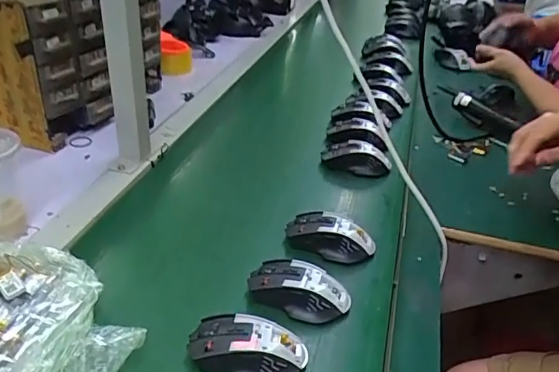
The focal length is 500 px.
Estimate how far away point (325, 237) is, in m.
0.638
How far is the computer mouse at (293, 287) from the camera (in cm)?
56.9
